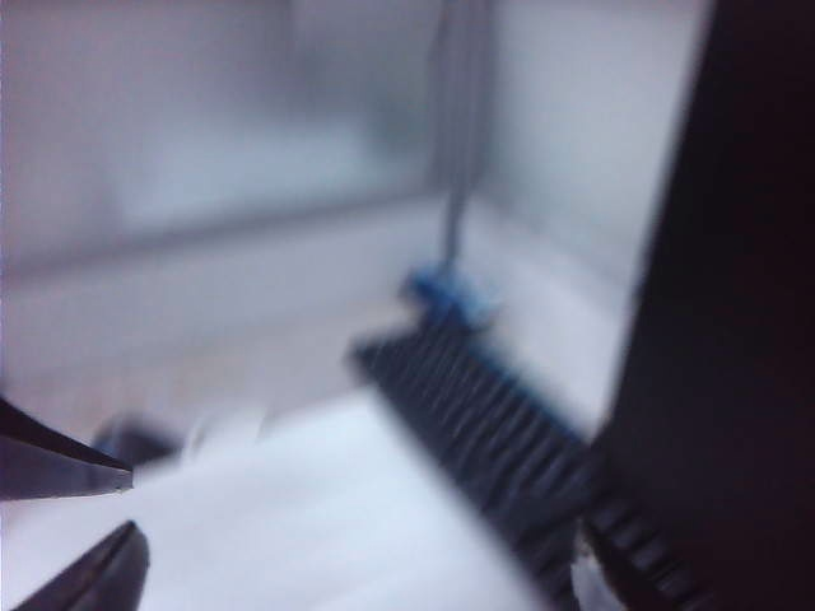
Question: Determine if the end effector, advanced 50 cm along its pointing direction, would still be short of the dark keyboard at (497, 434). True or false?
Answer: false

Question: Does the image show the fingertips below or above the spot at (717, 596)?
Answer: In the image, the fingertips are above the spot at (717, 596).

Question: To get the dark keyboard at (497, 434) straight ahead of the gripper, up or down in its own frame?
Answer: You'd move down.

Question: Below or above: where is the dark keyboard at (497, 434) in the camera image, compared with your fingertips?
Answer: In the camera image, the dark keyboard at (497, 434) is above the fingertips.

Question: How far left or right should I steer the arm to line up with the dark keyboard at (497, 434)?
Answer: Just about 7.6 cm to the right.

